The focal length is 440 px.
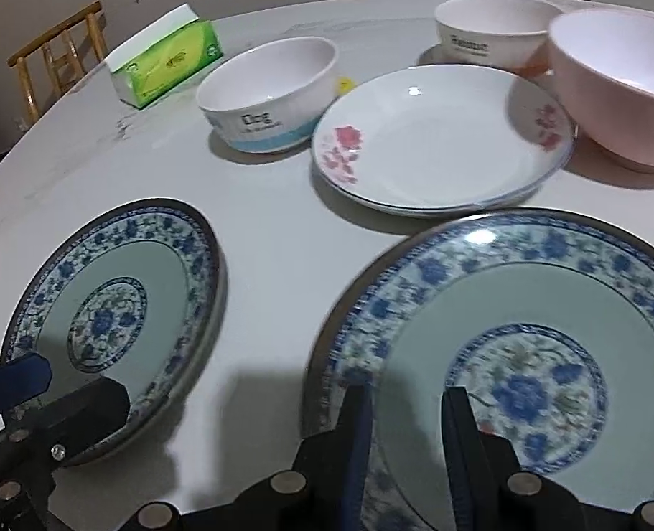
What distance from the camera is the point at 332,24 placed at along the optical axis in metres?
0.518

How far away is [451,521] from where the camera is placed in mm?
146

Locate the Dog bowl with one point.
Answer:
[267,94]

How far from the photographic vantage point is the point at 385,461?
16.8 cm

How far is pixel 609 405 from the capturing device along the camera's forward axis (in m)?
0.154

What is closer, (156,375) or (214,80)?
(156,375)

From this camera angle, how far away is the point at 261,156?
346mm

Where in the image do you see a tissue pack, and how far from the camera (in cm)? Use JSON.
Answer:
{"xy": [167, 64], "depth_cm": 48.3}

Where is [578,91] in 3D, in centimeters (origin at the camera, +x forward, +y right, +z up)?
(20.9, 14.0, 10.3)

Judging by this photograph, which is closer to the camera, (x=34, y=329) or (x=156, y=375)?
(x=156, y=375)

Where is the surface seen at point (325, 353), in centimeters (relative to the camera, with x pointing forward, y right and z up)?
(19.4, -0.1, -3.9)

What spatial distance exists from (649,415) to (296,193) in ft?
0.825

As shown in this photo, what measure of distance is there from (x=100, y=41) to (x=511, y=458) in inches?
64.50

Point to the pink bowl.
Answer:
(652, 94)

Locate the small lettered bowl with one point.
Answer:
(487,33)

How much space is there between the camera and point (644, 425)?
142mm

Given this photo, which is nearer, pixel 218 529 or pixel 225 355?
pixel 218 529

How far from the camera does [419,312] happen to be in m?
0.208

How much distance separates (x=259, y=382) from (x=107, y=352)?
4.35 inches

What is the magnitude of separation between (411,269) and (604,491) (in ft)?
0.453

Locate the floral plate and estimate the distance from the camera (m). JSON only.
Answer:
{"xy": [443, 141], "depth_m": 0.301}

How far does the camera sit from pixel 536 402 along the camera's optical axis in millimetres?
167
